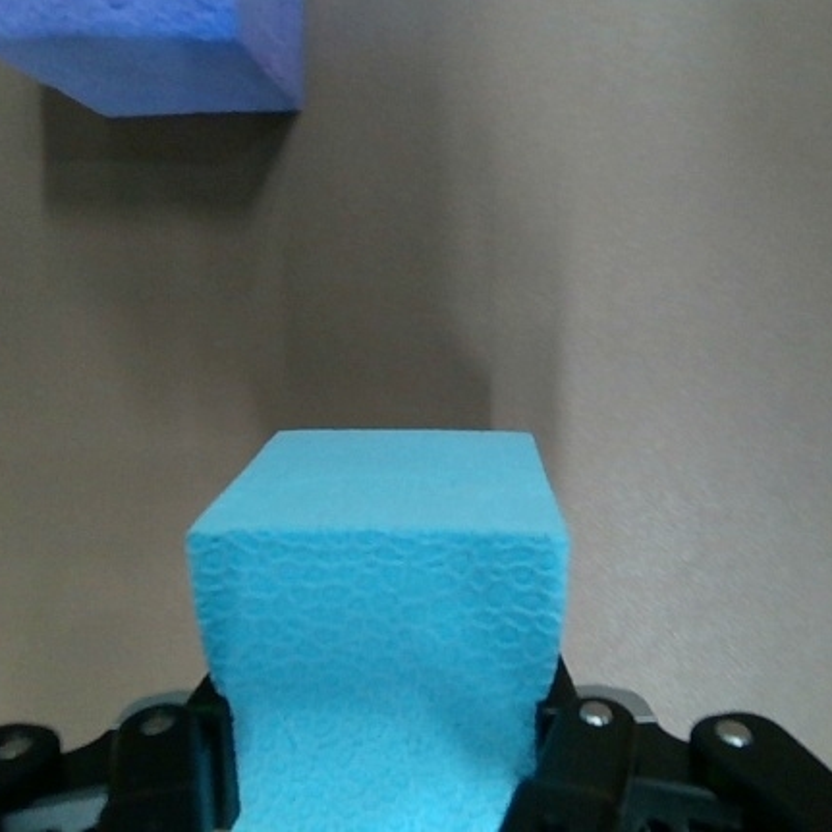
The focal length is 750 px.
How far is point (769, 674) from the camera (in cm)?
21.2
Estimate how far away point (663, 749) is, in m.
0.112
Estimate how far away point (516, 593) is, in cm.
11.2
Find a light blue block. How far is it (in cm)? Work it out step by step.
Pixel: (379, 570)
Opposite edges: (201, 631), (560, 631)
Size in the image = 560 - 201 = 359 px
True size ≈ 5.5 cm
Distance from the camera = focal length · true size / size in the image = 750 · 5.5 / 359 = 11.5 cm
